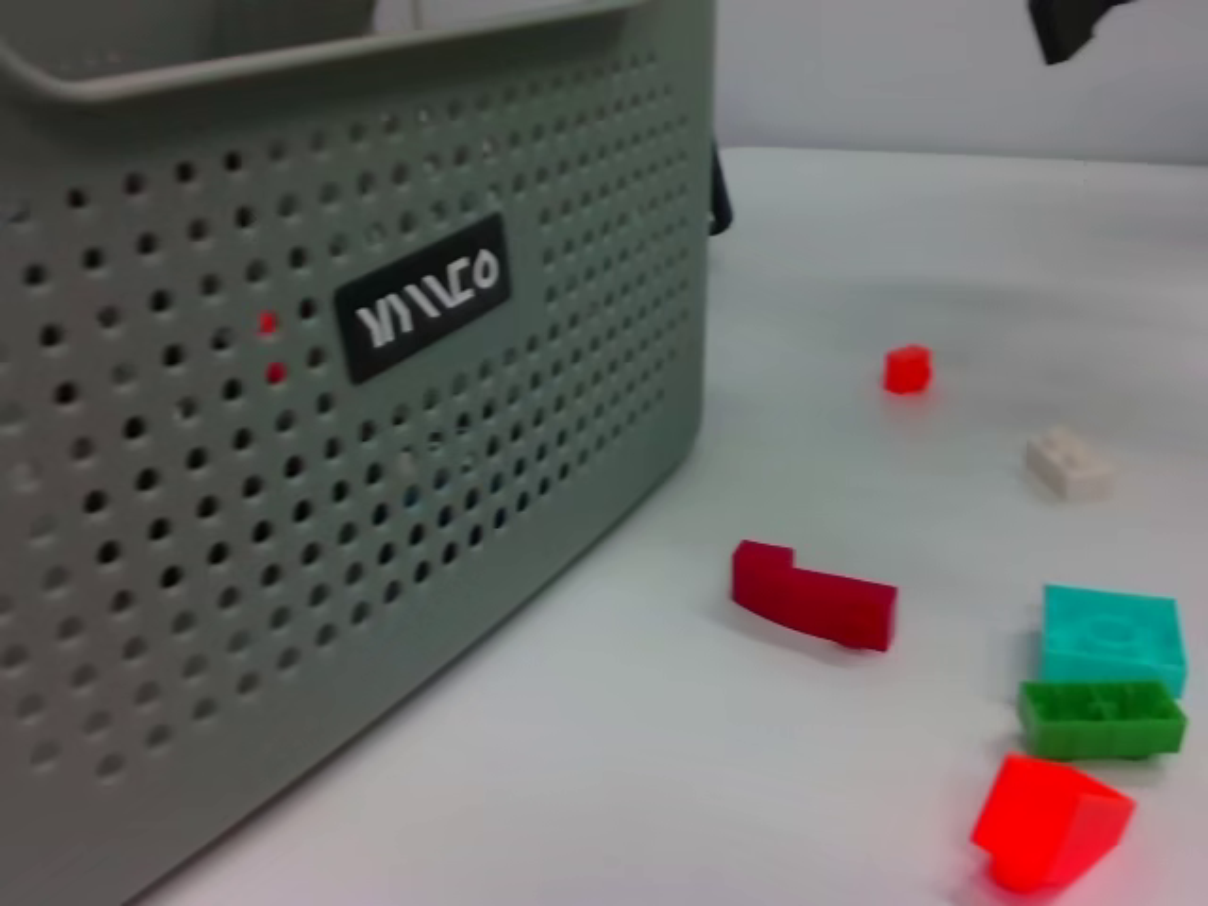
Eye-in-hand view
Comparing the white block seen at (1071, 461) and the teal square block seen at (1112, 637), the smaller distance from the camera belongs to the teal square block.
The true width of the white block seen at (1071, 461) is 0.8 inches.
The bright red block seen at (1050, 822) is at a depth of 8.8 inches.
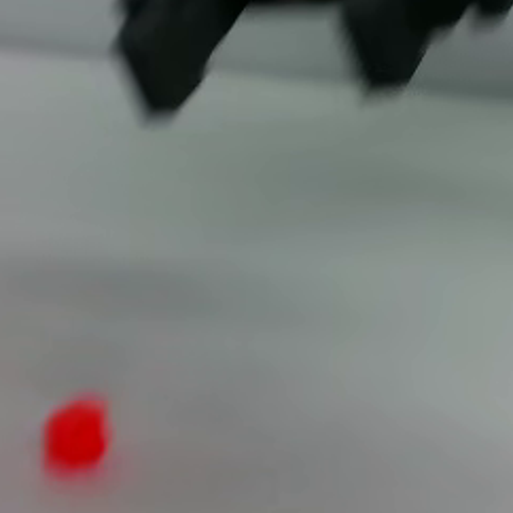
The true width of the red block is 0.7 inches.
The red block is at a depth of 14.6 inches.
